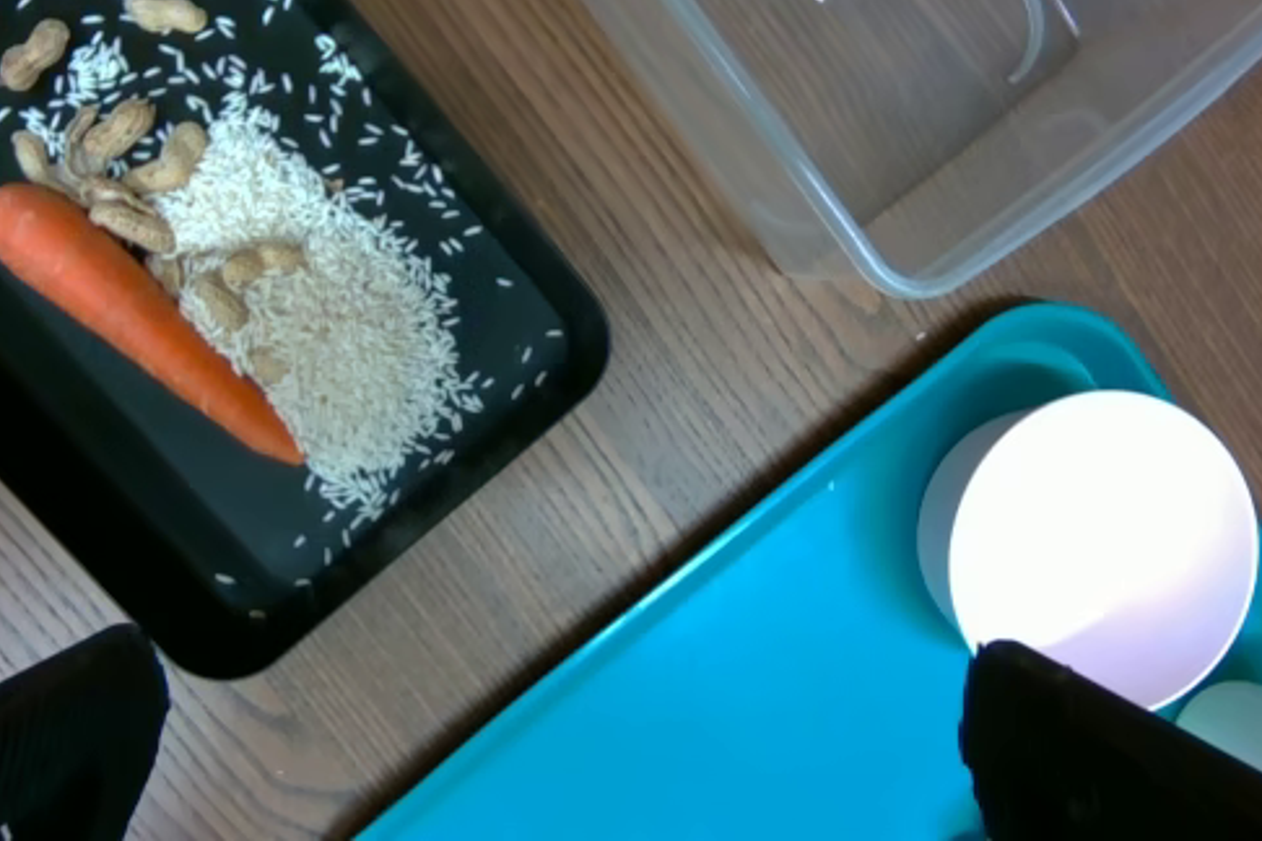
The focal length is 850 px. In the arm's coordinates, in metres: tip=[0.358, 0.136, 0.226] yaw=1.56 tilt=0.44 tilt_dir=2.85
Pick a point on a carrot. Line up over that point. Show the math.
Carrot: at (58, 253)
Going straight down, the gripper lands at: (486, 445)
Gap right in the picture ≈ -0.144 m
Gap up in the picture ≈ 0.067 m
Picture right, in the arm's axes = (cos(yaw), sin(yaw)) = (cos(1.56), sin(1.56)) = (0.011, 1.000)
Picture up, in the arm's axes = (-sin(yaw), cos(yaw)) = (-1.000, 0.011)
Move = gap right × picture right + gap up × picture up = -0.144 × (0.011, 1.000) + 0.067 × (-1.000, 0.011) = (-0.069, -0.143) m
New position = tip + move = (0.358, 0.136) + (-0.069, -0.143) = (0.289, -0.007) m
Length of the move = √((-0.069)² + (-0.143)²) = 0.159 m
Already lined up (within 0.02 m)? 0.159 ≥ 0.02, so no
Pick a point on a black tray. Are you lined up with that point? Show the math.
Black tray: at (157, 499)
Going straight down, the gripper lands at: (486, 445)
Gap right in the picture ≈ -0.122 m
Gap up in the picture ≈ -0.020 m
Picture right, in the arm's axes = (cos(yaw), sin(yaw)) = (cos(1.56), sin(1.56)) = (0.011, 1.000)
Picture up, in the arm's axes = (-sin(yaw), cos(yaw)) = (-1.000, 0.011)
Move = gap right × picture right + gap up × picture up = -0.122 × (0.011, 1.000) + (-0.020) × (-1.000, 0.011) = (0.019, -0.122) m
New position = tip + move = (0.358, 0.136) + (0.019, -0.122) = (0.377, 0.014) m
Length of the move = √(0.019² + (-0.122)²) = 0.123 m
Lined up (within 0.02 m)? 0.123 ≥ 0.02, so no
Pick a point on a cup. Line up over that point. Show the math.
Cup: at (1086, 533)
Going straight down, the gripper lands at: (486, 445)
Gap right in the picture ≈ 0.236 m
Gap up in the picture ≈ -0.034 m
Picture right, in the arm's axes = (cos(yaw), sin(yaw)) = (cos(1.56), sin(1.56)) = (0.011, 1.000)
Picture up, in the arm's axes = (-sin(yaw), cos(yaw)) = (-1.000, 0.011)
Move = gap right × picture right + gap up × picture up = 0.236 × (0.011, 1.000) + (-0.034) × (-1.000, 0.011) = (0.037, 0.236) m
New position = tip + move = (0.358, 0.136) + (0.037, 0.236) = (0.395, 0.372) m
Length of the move = √(0.037² + 0.236²) = 0.239 m
Already lined up (within 0.02 m)? 0.239 ≥ 0.02, so no
